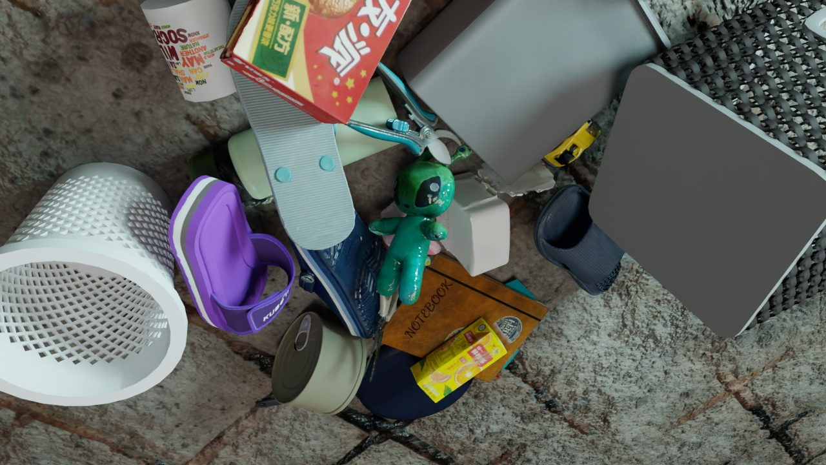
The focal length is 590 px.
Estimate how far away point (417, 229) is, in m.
0.654
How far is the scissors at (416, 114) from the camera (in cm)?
60.4
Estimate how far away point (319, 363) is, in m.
0.779
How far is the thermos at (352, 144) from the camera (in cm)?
64.9
